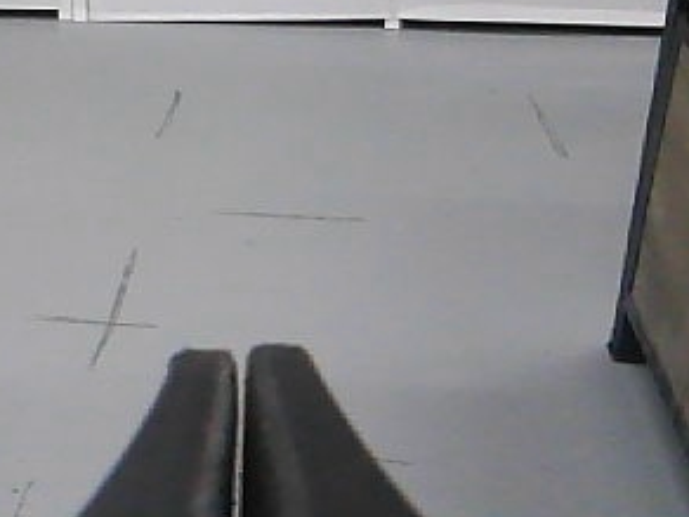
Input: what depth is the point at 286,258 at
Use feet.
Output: ~7 feet.
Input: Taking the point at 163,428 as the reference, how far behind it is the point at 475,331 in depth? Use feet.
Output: ~6 feet.
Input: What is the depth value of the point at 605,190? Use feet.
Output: ~8 feet.
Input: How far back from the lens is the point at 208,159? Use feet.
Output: ~8 feet.
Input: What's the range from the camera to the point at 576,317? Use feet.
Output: ~6 feet.
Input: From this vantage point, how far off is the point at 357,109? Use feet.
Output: ~9 feet.
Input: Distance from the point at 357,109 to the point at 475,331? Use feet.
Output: ~3 feet.
